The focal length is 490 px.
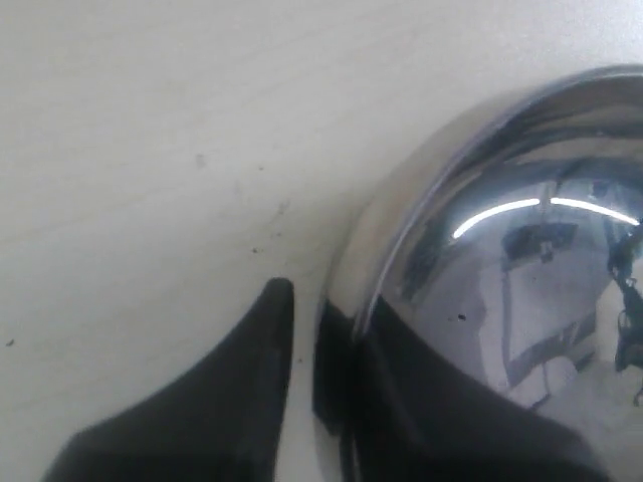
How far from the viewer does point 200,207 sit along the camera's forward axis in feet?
0.454

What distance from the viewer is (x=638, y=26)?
197 millimetres

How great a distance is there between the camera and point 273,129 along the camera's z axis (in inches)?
5.71

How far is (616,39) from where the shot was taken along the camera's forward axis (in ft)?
0.631

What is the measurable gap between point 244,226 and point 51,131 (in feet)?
0.179

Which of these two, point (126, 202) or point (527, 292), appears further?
point (527, 292)

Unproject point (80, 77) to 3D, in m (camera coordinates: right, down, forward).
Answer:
(-0.061, -0.036, 0.127)

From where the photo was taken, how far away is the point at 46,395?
0.127m

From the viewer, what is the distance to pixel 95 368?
0.131m

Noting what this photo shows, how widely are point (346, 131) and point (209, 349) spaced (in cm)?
7.7

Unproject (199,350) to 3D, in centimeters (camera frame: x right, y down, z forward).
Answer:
(-3.4, 3.7, 14.0)

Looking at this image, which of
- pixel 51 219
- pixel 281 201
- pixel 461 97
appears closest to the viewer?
pixel 51 219

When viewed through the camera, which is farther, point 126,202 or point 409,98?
point 409,98

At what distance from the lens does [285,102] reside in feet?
0.479

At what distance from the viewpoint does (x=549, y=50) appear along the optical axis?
0.593 feet

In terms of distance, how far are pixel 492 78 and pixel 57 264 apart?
0.147 meters

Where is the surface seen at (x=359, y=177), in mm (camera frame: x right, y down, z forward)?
(12, -13, 156)

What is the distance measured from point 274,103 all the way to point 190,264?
0.171 ft

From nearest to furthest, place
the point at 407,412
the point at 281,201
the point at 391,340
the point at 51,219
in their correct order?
the point at 407,412 < the point at 391,340 < the point at 51,219 < the point at 281,201

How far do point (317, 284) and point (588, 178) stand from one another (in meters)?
0.095

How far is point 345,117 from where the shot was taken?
0.502 ft

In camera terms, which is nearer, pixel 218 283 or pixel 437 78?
pixel 218 283
